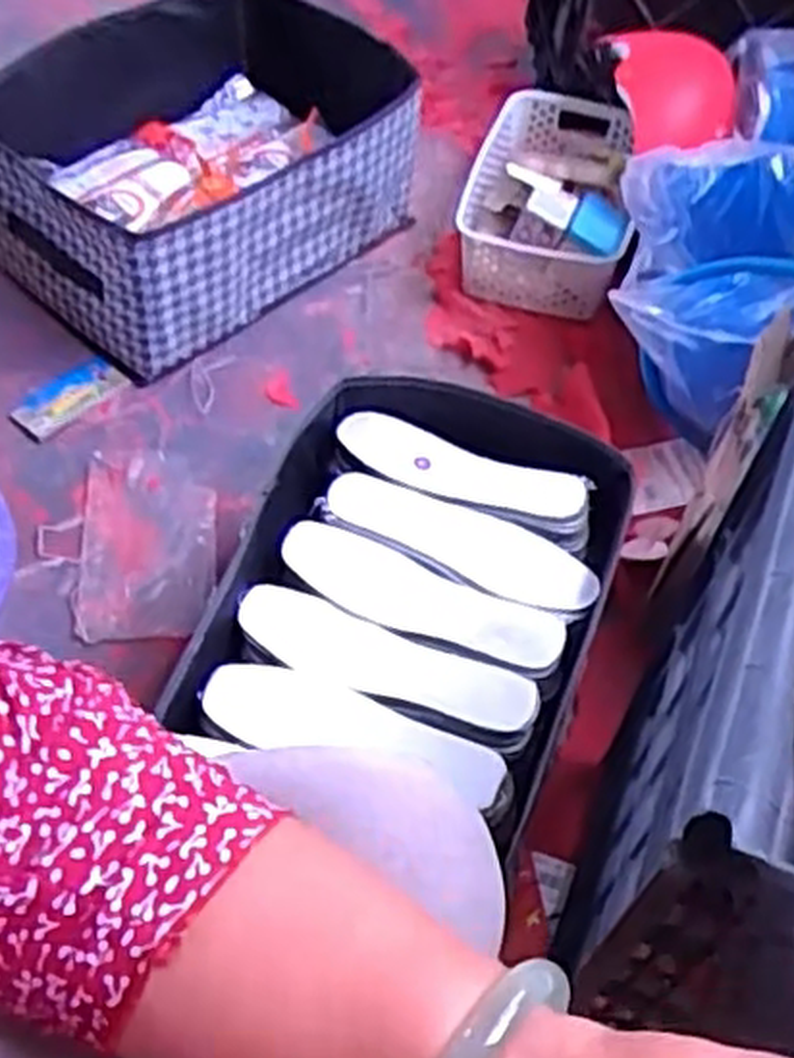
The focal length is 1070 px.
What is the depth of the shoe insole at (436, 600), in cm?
85.4
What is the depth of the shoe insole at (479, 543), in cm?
89.9
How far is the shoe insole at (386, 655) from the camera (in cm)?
80.8
